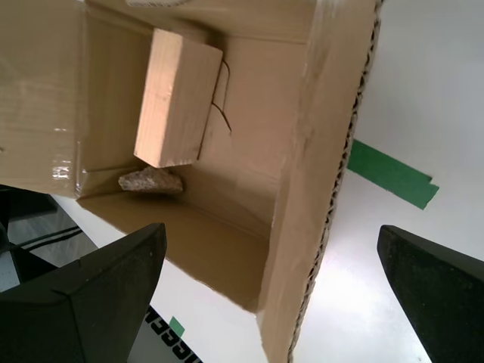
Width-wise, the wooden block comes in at 6.6 cm.
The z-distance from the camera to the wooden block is 26.2 cm.
